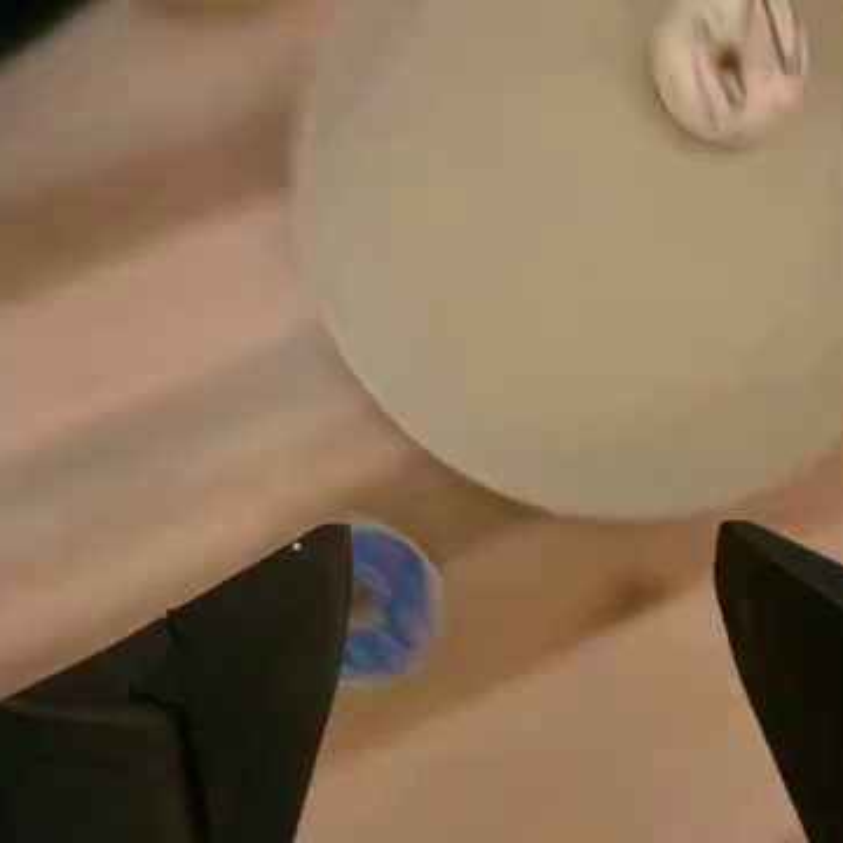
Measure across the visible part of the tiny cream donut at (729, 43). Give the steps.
Physical size ≈ 4.8 cm
Edges: (654, 72), (806, 72)
Apparent size = 806 - 654 = 152 px
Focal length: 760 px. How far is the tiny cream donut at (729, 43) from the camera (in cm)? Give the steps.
Depth = focal length × physical size / apparent size = 760 × 4.8 / 152 = 24.0 cm
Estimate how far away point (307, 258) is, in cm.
22.2
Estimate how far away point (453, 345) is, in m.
0.242
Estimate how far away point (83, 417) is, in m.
0.239
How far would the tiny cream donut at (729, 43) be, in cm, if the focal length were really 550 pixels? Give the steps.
Depth = focal length × physical size / apparent size = 550 × 4.8 / 152 = 17.4 cm
